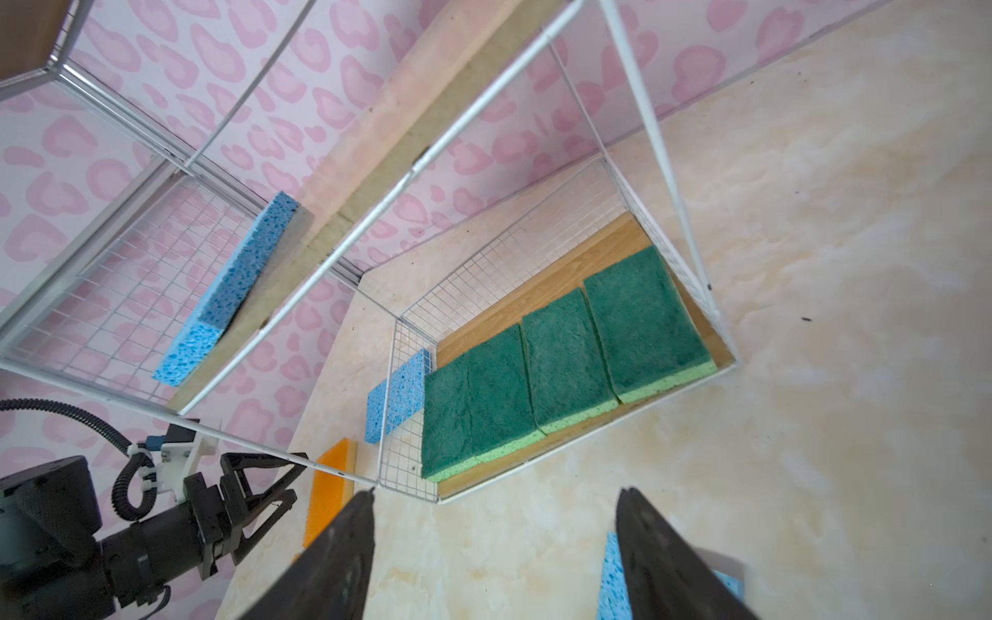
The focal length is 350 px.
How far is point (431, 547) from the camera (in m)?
0.343
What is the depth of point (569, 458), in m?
0.298
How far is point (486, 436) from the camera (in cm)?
32.1
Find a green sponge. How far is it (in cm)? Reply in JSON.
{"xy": [656, 354], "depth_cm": 25.6}
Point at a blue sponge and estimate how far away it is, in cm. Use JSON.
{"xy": [204, 326], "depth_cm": 17.8}
